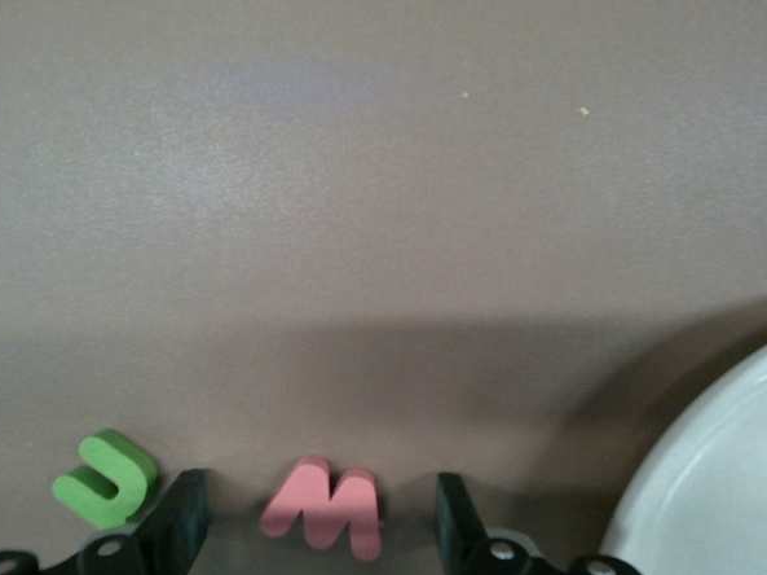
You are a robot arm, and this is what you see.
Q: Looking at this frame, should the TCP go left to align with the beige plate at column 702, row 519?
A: No.
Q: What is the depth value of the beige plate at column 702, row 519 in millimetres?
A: About 141 millimetres.
